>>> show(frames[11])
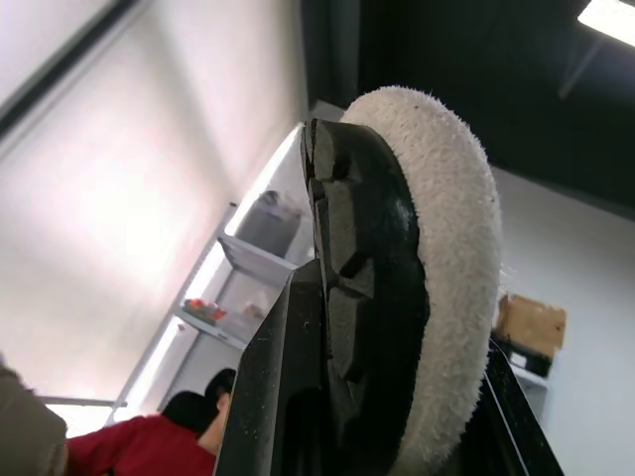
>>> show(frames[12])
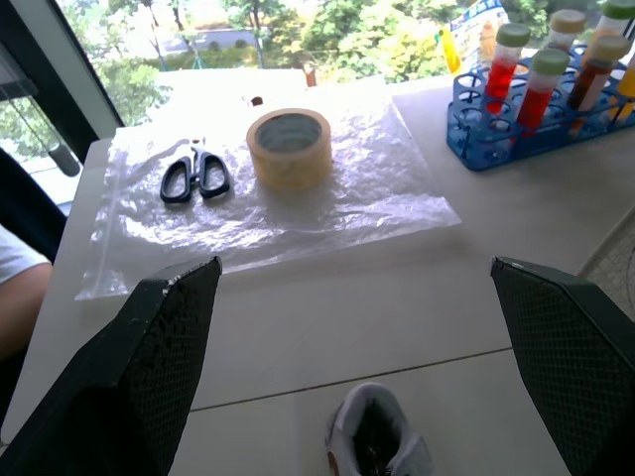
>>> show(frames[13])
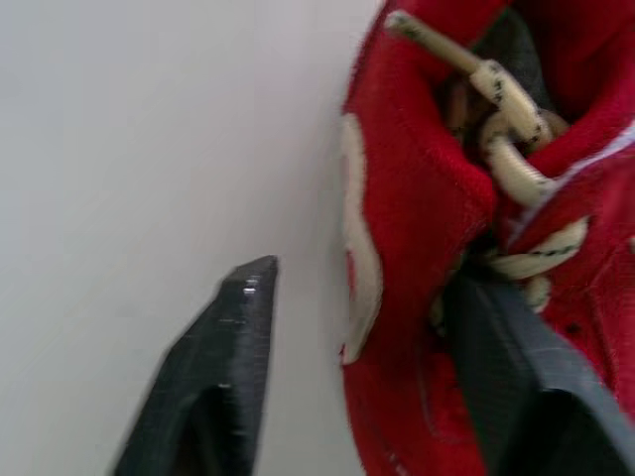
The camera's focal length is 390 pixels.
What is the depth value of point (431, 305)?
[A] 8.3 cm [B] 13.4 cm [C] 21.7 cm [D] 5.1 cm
A
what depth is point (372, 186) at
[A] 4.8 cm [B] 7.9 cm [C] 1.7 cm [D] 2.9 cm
B
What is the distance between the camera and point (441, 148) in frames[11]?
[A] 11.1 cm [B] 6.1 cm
B
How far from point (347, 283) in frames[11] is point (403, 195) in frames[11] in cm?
1.7 cm.
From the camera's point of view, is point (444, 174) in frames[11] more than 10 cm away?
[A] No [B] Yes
A
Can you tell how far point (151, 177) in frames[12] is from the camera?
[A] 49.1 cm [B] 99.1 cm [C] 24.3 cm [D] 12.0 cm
A
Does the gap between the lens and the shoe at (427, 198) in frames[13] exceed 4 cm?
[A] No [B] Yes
B
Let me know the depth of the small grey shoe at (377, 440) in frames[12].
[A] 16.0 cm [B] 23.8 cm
B
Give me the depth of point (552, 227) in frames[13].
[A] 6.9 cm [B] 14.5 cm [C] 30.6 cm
A
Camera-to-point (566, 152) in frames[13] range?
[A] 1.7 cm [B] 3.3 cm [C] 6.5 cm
C
